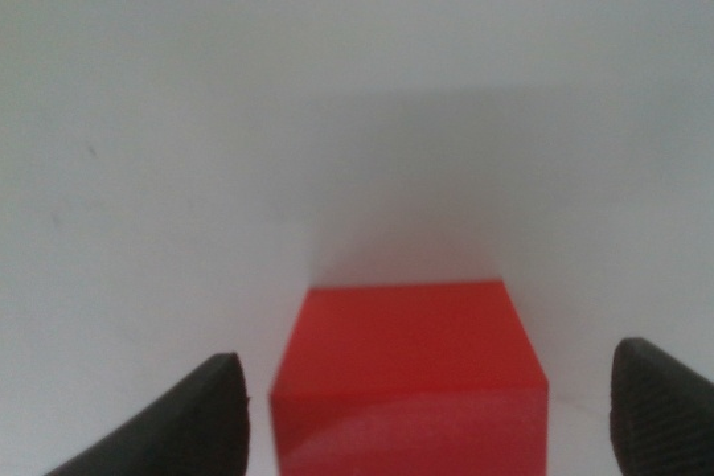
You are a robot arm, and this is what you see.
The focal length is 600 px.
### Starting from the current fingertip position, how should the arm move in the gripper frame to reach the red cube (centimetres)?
Estimate: 0.7 cm left, 0.5 cm up and 0.3 cm back.

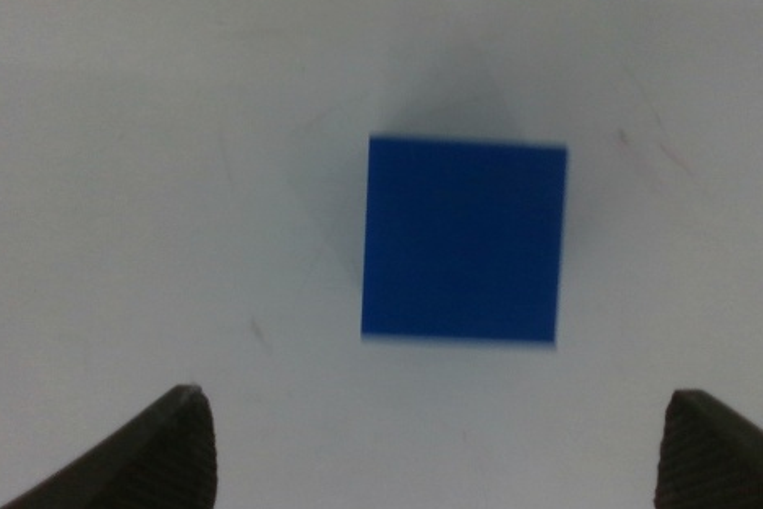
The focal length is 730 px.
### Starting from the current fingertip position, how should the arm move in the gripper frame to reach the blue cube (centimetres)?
Estimate: 1.1 cm right, 0.8 cm up and 7.5 cm forward.

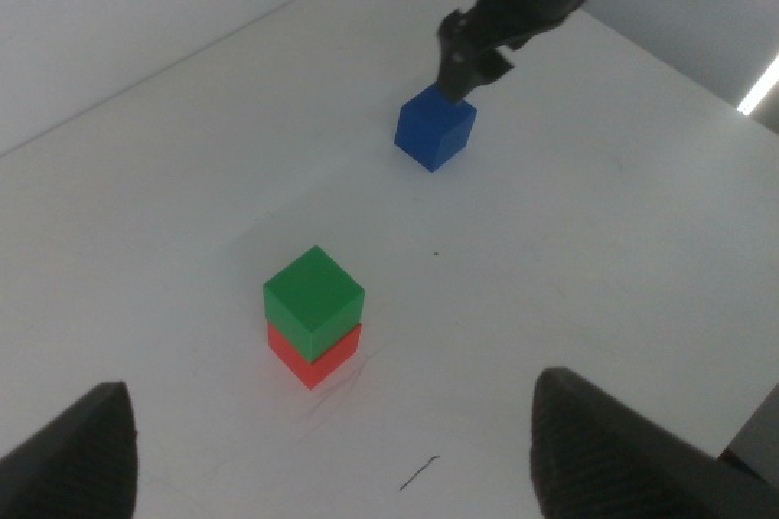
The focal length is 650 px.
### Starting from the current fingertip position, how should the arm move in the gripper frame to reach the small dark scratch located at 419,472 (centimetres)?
Estimate: 7.1 cm right, 25.4 cm down and 28.9 cm forward.

